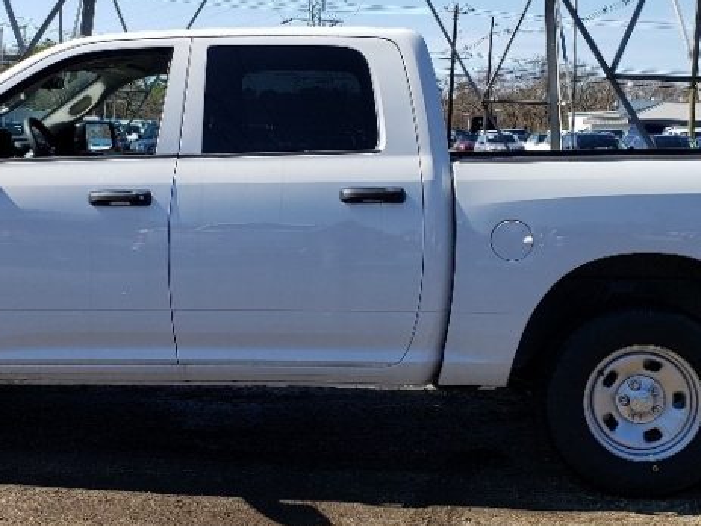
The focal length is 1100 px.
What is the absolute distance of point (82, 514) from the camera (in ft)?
15.0

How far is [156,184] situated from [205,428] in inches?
65.2

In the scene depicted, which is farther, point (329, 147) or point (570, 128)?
point (570, 128)

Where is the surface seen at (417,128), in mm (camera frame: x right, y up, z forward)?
(290, 595, 4881)

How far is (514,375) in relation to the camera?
505cm

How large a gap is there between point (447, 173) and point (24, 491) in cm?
232

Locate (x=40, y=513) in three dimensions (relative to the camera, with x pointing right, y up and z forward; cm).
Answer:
(-130, -104, 457)

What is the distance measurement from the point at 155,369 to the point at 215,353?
28cm

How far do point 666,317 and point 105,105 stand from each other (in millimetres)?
2848

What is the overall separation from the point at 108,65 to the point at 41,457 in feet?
6.28

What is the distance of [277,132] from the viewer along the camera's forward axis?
4.92m

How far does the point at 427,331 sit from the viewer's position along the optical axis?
4851 millimetres

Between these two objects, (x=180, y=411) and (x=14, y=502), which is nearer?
(x=14, y=502)

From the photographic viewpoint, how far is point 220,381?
496 cm

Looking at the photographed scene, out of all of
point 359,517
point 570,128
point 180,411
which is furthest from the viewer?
point 570,128

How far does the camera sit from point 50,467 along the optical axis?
515cm

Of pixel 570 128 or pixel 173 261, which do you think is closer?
pixel 173 261

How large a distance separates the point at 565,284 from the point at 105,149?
2155 millimetres

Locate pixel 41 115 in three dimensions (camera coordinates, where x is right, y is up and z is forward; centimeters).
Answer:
(-151, 72, 528)

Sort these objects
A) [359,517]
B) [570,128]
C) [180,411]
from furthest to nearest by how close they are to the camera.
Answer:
[570,128] > [180,411] > [359,517]

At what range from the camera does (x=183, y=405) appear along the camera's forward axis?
6321 mm

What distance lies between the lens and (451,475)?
527 cm

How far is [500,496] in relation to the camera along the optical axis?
5.00m
